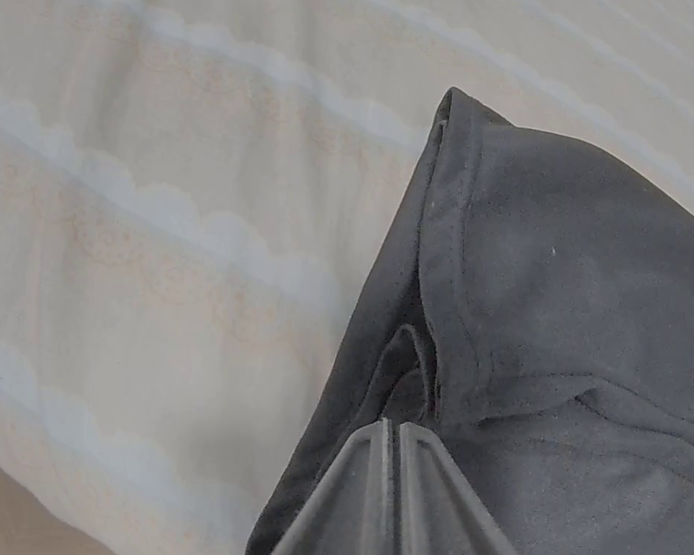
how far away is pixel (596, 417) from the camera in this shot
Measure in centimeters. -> approximately 13.4 centimeters
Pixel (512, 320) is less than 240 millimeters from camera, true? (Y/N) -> Y
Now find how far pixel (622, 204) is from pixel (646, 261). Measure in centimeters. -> approximately 3.0 centimeters
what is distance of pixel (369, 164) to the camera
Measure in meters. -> approximately 0.144 meters
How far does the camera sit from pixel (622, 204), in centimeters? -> approximately 15.1 centimeters
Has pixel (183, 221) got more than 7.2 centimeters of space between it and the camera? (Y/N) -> Y
